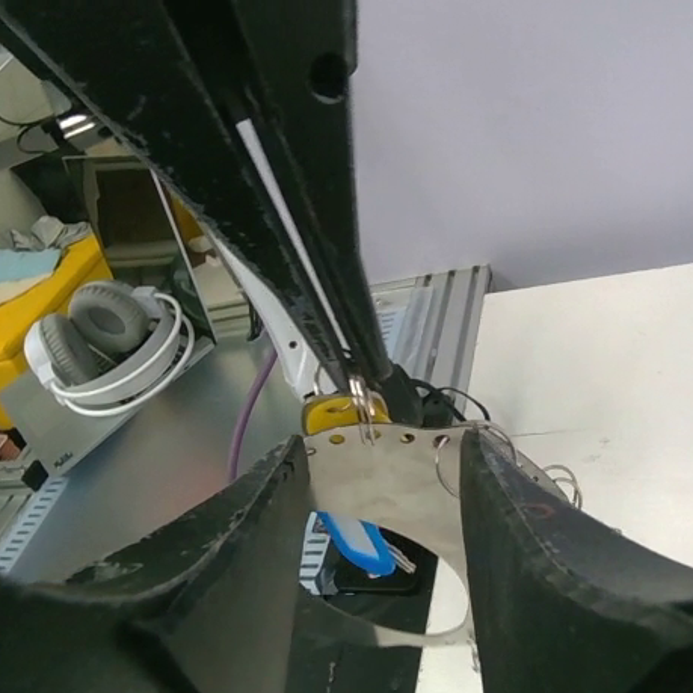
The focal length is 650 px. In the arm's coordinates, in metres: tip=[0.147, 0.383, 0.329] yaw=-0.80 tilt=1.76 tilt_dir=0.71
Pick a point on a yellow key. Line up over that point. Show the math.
Yellow key: pixel (329, 412)
Spot straight below the gripper: (383, 445)
Offset right in the picture ≈ -0.017 m
Offset up in the picture ≈ 0.024 m
Picture right, in the arm's axes = (cos(yaw), sin(yaw)) = (cos(-0.80), sin(-0.80)) = (0.697, -0.717)
Picture up, in the arm's axes = (-sin(yaw), cos(yaw)) = (0.717, 0.697)
Move = offset right × picture right + offset up × picture up = -0.017 × (0.697, -0.717) + 0.024 × (0.717, 0.697) = (0.005, 0.029) m
Target = tip + move = (0.147, 0.383) + (0.005, 0.029) = (0.152, 0.412) m
Length of the move = √(0.005² + 0.029²) = 0.029 m
Lined up before the move (within 0.02 m)? 0.029 ≥ 0.02, so no
